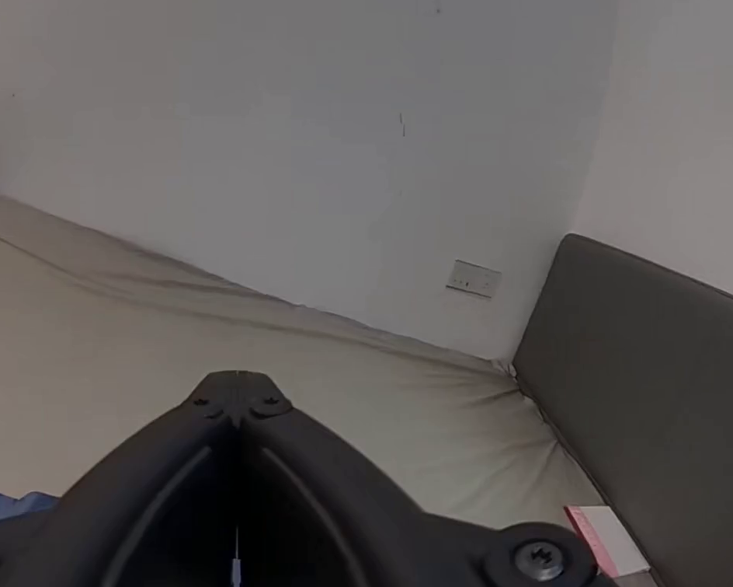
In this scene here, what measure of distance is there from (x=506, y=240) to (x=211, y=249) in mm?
974

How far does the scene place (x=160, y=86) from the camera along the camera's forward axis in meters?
1.164

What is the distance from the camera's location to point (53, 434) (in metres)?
0.534

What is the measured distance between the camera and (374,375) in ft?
3.845

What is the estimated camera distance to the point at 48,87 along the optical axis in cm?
110.5

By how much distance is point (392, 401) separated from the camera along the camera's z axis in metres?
1.074

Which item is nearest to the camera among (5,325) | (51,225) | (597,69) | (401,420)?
(5,325)

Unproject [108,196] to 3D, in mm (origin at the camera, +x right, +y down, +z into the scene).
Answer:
(-852, -302, 1258)

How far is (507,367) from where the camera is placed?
5.091 ft

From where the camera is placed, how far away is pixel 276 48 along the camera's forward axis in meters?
1.175

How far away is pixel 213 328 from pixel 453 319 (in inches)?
31.90

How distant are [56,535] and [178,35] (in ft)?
4.783

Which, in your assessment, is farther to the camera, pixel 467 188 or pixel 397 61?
pixel 467 188

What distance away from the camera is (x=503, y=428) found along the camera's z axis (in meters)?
1.125

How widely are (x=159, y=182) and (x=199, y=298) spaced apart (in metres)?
0.425

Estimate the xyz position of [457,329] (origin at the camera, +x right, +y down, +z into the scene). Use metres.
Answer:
(0.316, 0.128, 1.529)

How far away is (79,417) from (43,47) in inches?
52.03

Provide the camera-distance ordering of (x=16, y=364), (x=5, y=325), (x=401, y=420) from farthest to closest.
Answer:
(x=401, y=420)
(x=5, y=325)
(x=16, y=364)

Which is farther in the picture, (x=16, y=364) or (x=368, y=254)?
(x=368, y=254)

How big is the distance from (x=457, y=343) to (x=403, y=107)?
31.63 inches

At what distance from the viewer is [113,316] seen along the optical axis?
0.905m

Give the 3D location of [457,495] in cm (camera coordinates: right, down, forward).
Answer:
(19.2, 39.0, 81.2)
